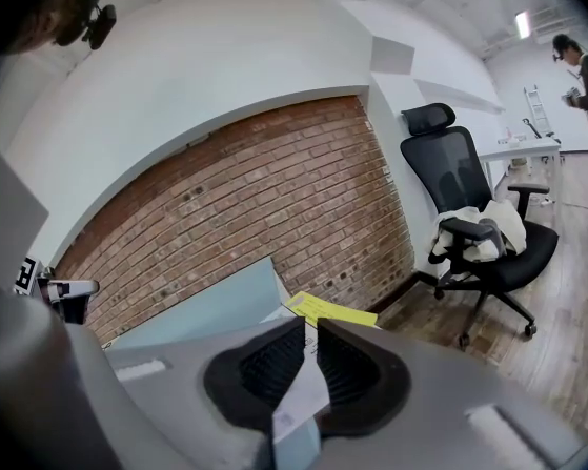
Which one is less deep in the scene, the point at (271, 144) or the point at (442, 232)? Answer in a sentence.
Of the point at (271, 144) and the point at (442, 232), the shallower in depth is the point at (442, 232).
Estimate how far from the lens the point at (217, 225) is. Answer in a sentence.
Relative to the camera, the point at (217, 225) sits at a depth of 72.5 centimeters.
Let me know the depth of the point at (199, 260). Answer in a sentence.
Relative to the camera, the point at (199, 260) sits at a depth of 72.1 centimeters.
